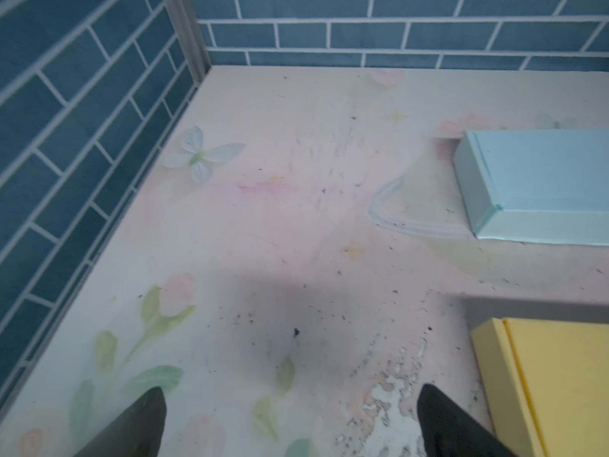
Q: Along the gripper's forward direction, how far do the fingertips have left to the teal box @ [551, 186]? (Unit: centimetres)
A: approx. 17.7 cm
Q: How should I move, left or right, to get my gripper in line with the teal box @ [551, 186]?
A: right
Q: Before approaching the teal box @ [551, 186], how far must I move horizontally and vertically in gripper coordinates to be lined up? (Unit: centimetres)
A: right 25.0 cm, then up 2.9 cm
